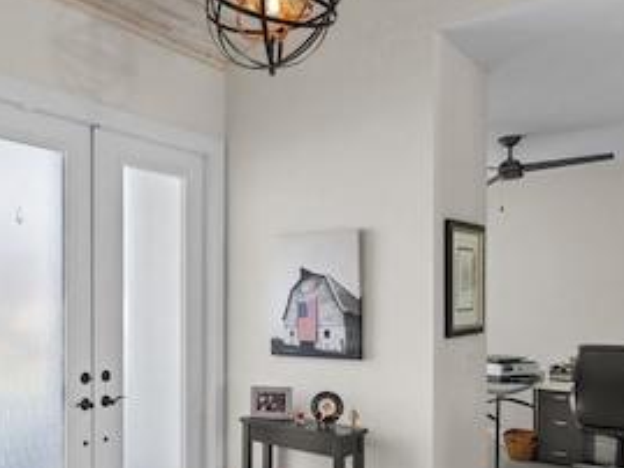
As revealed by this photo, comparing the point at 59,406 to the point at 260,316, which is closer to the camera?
the point at 59,406

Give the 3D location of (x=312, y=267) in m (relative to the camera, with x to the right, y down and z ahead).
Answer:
(-0.03, 0.20, 3.77)

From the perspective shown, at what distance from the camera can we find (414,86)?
3.62 metres

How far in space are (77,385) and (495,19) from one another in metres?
2.72

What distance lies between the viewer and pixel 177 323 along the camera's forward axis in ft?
12.6

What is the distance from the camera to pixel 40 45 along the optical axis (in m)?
3.03

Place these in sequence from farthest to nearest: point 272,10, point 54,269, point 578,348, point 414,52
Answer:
point 578,348, point 414,52, point 54,269, point 272,10

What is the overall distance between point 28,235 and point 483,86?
2.67 metres

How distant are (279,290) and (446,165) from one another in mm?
1098

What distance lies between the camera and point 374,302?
363cm

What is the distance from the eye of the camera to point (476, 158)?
4037mm

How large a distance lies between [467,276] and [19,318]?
7.79 ft

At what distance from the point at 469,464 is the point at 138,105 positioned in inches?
106

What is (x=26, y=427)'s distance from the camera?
287 centimetres

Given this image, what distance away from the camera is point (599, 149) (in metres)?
6.23

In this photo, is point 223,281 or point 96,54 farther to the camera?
point 223,281

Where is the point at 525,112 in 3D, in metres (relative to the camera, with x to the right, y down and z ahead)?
(1.35, -0.79, 5.04)

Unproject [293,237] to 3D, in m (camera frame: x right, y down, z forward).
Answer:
(-0.13, 0.03, 3.85)

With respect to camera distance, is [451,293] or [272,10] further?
[451,293]

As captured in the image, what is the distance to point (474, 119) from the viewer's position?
4.00 meters

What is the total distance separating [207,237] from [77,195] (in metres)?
1.03

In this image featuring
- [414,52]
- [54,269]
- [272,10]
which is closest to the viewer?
[272,10]

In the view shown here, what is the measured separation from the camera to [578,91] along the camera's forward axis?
15.3 ft
